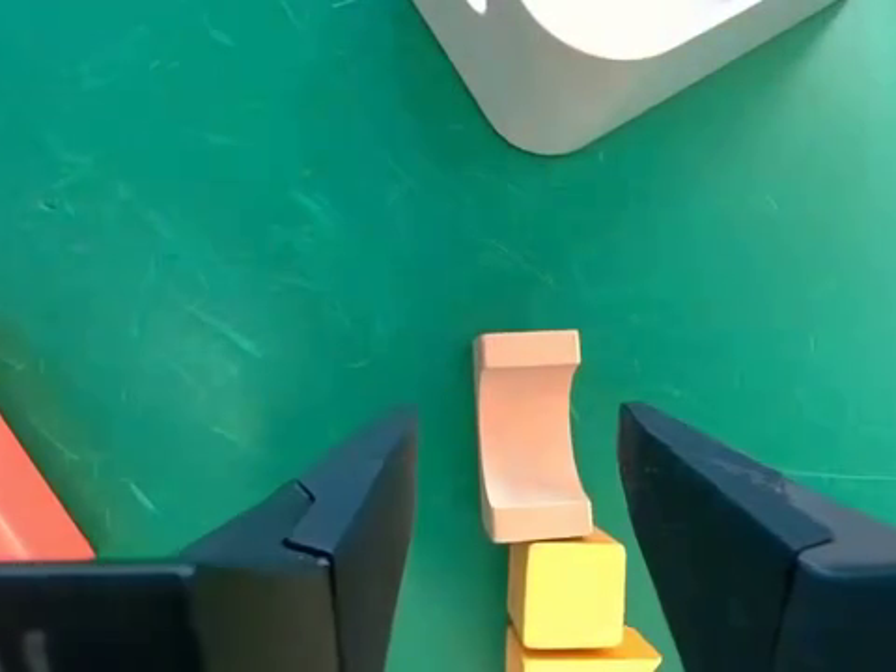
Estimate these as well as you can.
Question: Sliding a ruler held flat across the picture from its bottom edge upward, which of the pale tan curved wooden block at (525, 363) or the yellow block at (566, 579) does the ruler reach first?
Answer: the yellow block

Question: If a loop walks image rows from top to bottom, which of the yellow block at (566, 579) or the pale tan curved wooden block at (525, 363) does it hit last?
Answer: the yellow block

